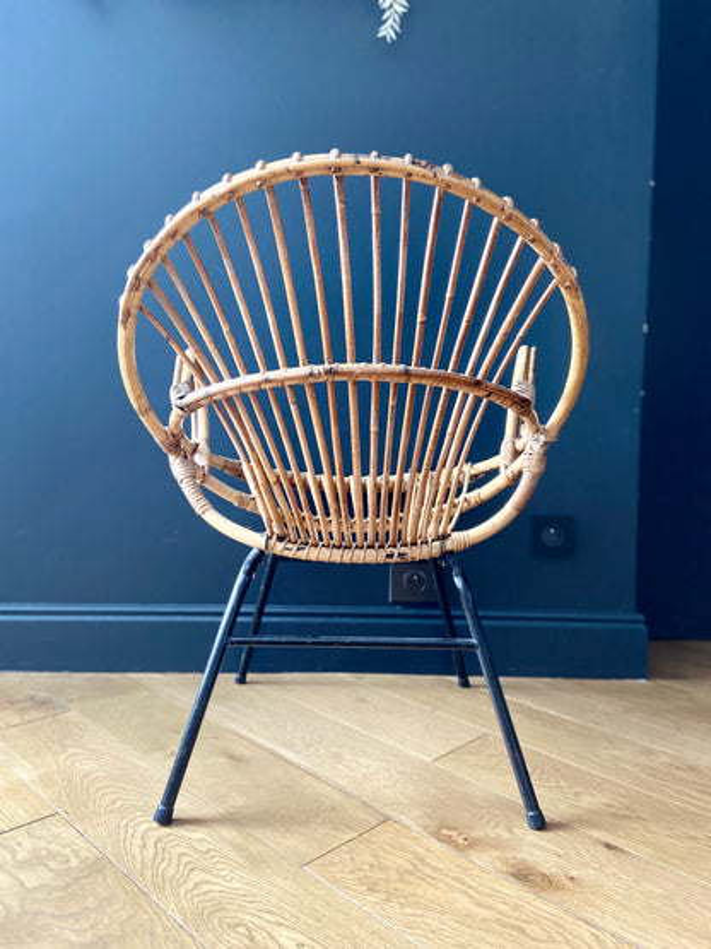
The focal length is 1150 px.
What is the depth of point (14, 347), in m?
2.31
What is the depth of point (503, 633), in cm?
230.8
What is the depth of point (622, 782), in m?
1.85
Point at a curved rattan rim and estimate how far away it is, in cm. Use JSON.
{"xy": [347, 168], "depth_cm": 147.6}
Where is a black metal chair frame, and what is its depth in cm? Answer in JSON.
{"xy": [352, 642], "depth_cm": 175.0}
